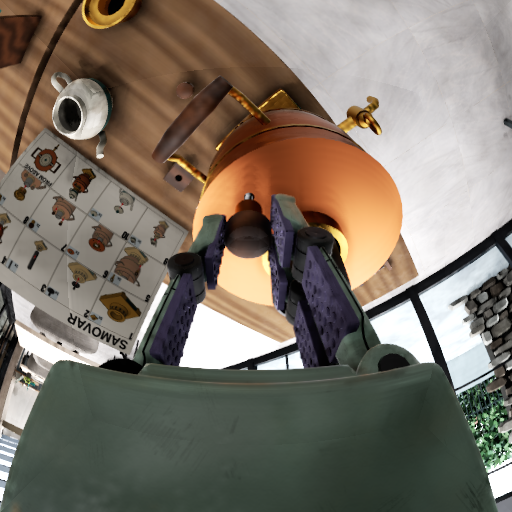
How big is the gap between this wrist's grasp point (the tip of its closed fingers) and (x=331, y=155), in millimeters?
84

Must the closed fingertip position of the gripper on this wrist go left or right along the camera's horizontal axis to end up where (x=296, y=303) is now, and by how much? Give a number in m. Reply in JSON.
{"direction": "right", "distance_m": 0.022}

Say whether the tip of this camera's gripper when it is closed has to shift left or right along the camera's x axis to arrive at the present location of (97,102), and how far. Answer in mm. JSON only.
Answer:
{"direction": "left", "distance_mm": 242}

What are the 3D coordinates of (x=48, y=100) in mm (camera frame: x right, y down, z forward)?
(-416, -312, 280)

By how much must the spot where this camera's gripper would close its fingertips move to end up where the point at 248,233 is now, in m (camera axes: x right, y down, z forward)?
(0.000, -0.005, -0.002)

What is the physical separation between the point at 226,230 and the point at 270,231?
0.080 ft

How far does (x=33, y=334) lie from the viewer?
1081 millimetres

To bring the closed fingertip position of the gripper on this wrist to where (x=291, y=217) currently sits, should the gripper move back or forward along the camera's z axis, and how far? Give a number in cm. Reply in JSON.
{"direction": "back", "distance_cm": 2.7}

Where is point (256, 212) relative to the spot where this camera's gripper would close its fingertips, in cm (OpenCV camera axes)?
(0.5, -1.7, 0.4)

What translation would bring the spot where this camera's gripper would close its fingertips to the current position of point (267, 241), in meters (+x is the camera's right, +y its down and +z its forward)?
(0.011, -0.001, 0.004)

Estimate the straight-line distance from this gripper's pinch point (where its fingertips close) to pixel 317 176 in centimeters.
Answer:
7.4

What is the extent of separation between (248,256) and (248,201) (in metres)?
0.04

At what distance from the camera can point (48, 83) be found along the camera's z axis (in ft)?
0.84

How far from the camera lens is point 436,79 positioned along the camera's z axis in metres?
0.75

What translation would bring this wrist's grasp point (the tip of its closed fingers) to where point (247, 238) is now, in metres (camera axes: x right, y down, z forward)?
(0.000, -0.002, -0.001)

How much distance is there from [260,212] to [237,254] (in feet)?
0.10

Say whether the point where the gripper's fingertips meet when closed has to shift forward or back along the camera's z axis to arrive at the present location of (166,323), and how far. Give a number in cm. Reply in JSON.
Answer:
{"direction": "back", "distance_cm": 6.3}

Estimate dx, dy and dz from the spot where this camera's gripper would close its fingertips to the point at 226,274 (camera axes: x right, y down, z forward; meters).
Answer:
(-0.024, 0.025, 0.099)

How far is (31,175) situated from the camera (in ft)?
1.00

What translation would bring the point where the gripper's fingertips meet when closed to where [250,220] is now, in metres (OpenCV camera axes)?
(0.002, -0.012, -0.003)
